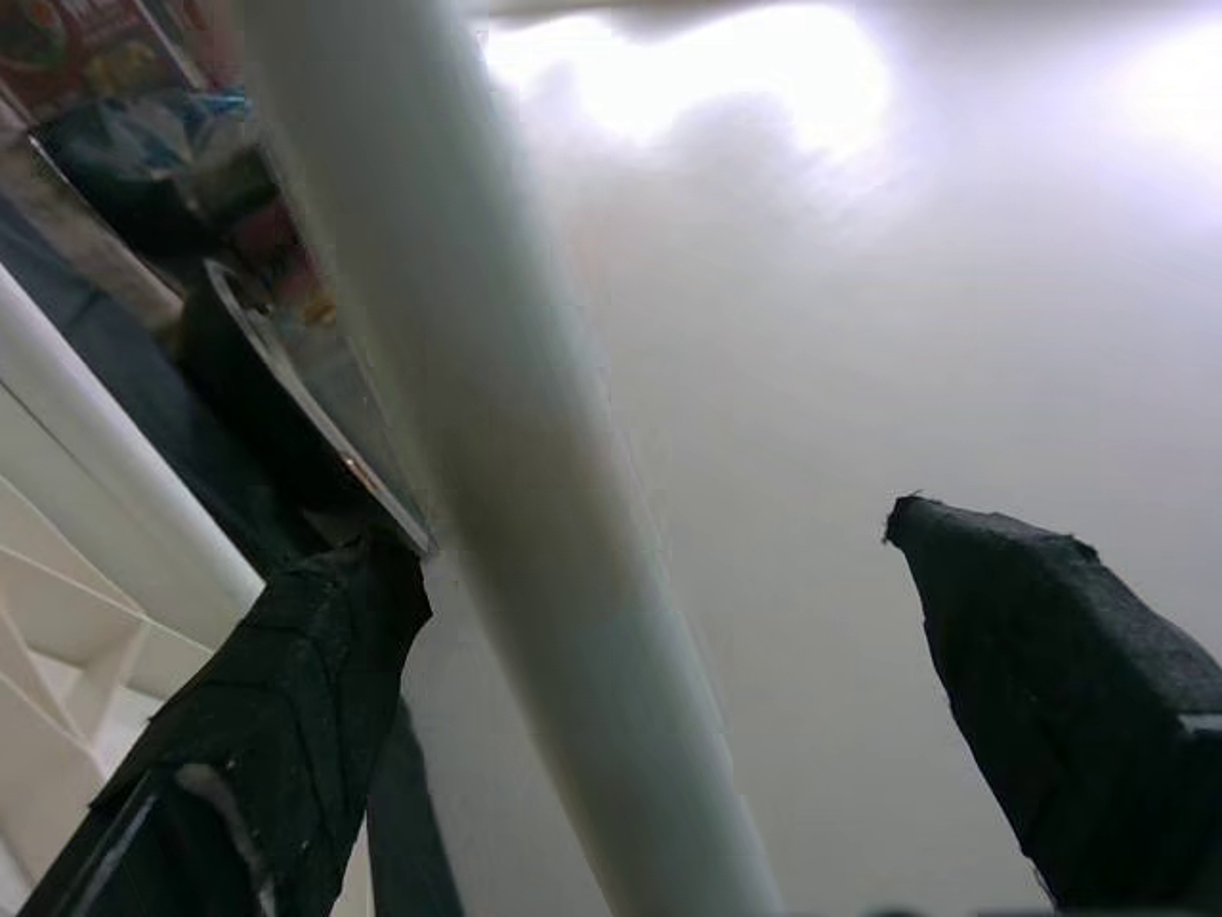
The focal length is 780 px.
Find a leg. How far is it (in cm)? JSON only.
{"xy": [478, 438], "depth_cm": 9.1}
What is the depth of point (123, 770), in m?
0.062
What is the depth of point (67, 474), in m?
0.343
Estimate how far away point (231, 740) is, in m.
0.062
